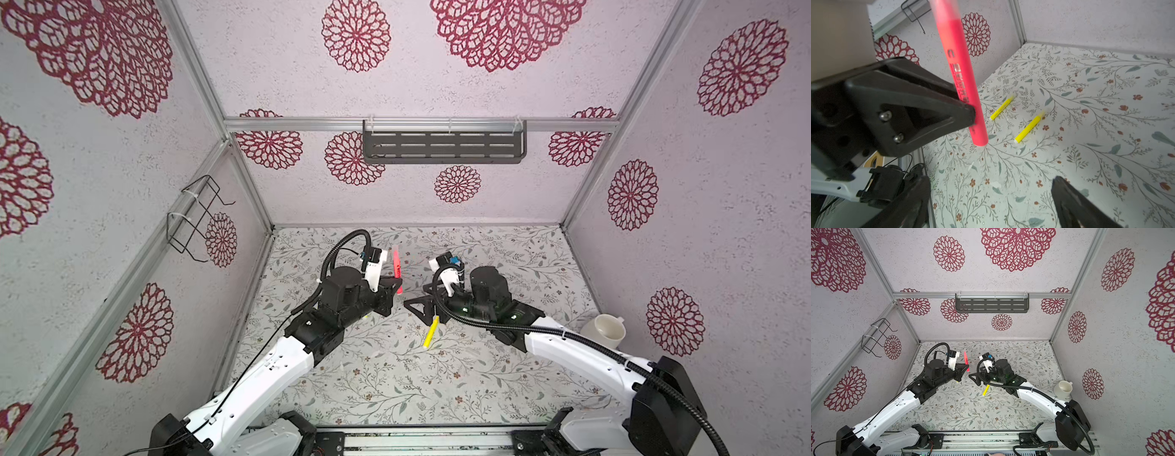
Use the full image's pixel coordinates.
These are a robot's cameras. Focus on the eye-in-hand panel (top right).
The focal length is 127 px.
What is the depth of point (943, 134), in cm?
10.5
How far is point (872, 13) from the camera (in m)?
0.416
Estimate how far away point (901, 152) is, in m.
0.105
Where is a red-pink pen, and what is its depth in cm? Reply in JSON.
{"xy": [962, 79], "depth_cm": 8.7}
